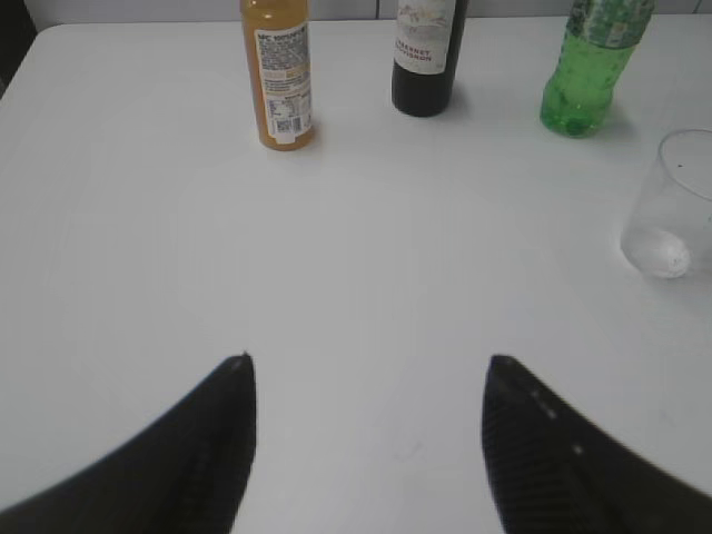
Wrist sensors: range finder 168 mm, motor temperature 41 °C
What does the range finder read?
168 mm
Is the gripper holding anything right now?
No, the gripper is open with nothing between its fingers.
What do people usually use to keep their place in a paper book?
A bookmark
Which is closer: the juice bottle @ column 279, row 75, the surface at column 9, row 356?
surface at column 9, row 356
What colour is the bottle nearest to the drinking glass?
Green
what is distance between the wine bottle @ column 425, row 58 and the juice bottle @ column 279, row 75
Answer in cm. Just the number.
13.5
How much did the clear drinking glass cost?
I can't tell the glass's price from the photo.
